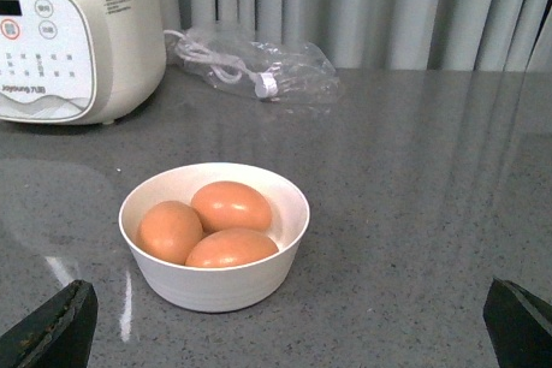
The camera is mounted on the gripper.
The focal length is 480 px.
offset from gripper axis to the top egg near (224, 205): 21 mm to the left / 102 mm down
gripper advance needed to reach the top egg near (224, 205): 197 mm
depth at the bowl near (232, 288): 266 mm
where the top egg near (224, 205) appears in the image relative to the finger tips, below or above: above
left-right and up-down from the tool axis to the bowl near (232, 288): 14 mm to the left / 112 mm down
